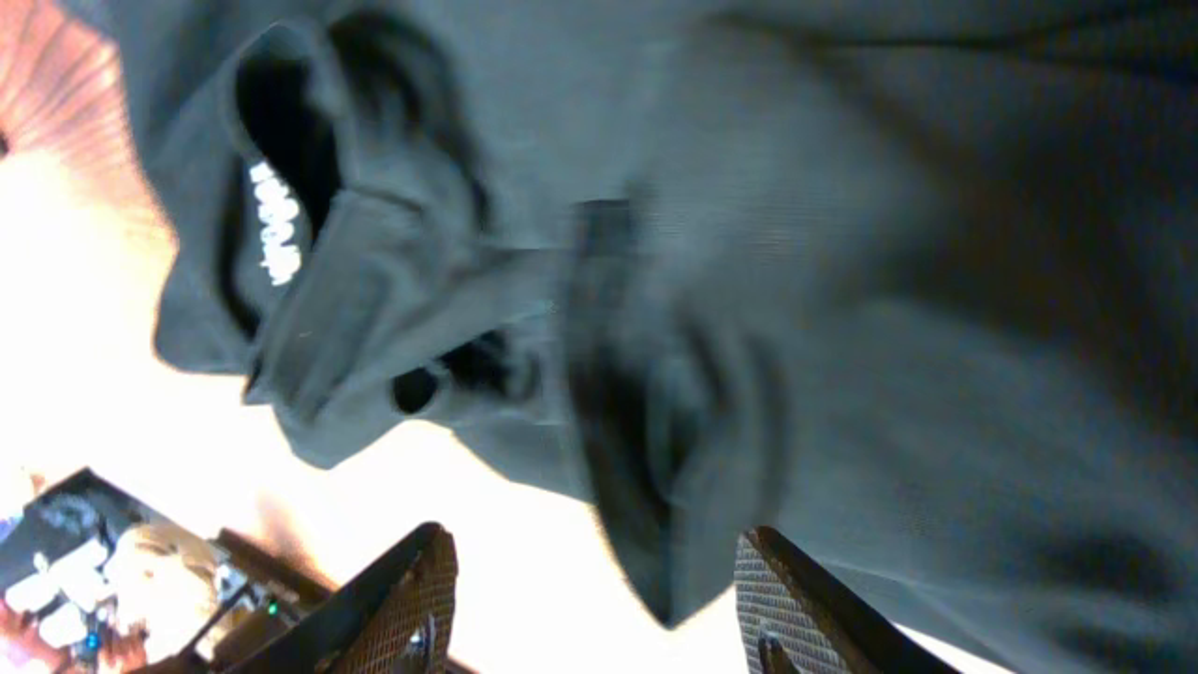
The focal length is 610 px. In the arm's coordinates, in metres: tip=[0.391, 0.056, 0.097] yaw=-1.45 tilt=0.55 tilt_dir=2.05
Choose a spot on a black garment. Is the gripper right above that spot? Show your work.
Black garment: at (850, 306)
Where the gripper would land: (727, 355)
Gap right in the image ≈ 0.022 m
Gap up in the image ≈ 0.018 m
Image right, in the arm's axes = (cos(yaw), sin(yaw)) = (cos(-1.45), sin(-1.45)) = (0.121, -0.993)
Image up, in the arm's axes = (-sin(yaw), cos(yaw)) = (0.993, 0.121)
Move = gap right × image right + gap up × image up = 0.022 × (0.121, -0.993) + 0.018 × (0.993, 0.121) = (0.021, -0.020) m
Target = tip + move = (0.391, 0.056) + (0.021, -0.020) = (0.412, 0.036) m
Distance to move = √(0.021² + (-0.020)²) = 0.029 m
Lined up (within 0.02 m)? 0.029 ≥ 0.02, so no
